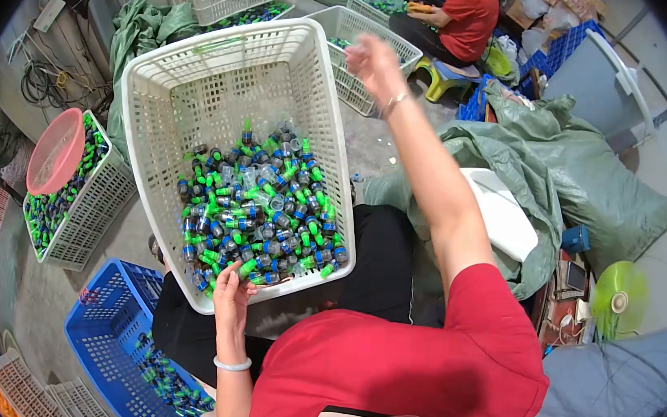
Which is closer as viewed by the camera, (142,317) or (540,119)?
(540,119)

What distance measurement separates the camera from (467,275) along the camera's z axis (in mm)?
256

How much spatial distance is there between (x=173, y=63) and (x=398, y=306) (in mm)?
771

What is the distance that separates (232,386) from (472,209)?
1.647 ft

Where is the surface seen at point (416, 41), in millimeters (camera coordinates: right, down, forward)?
(501, -1032, 1220)

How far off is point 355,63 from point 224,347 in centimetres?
55.3

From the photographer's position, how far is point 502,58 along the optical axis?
1427mm

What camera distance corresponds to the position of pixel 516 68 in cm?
135.5

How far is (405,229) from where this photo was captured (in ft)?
1.82

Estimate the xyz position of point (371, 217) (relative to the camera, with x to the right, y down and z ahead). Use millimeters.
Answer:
(91, 22, 596)

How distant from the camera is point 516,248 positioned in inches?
17.01

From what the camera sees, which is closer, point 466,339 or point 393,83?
point 466,339

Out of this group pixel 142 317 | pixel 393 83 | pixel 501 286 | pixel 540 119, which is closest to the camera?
pixel 501 286

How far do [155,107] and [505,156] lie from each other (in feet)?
3.08

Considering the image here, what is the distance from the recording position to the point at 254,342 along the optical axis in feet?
2.74

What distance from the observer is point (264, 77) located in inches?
26.43

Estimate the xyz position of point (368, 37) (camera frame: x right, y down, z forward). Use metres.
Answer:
(0.053, -0.268, 0.323)

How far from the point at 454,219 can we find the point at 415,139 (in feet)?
0.41

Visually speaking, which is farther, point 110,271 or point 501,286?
point 110,271

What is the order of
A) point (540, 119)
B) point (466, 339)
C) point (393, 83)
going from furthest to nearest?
point (540, 119)
point (393, 83)
point (466, 339)

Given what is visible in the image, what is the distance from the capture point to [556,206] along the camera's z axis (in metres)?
0.48

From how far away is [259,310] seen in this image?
879 mm

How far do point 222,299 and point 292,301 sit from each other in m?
0.51
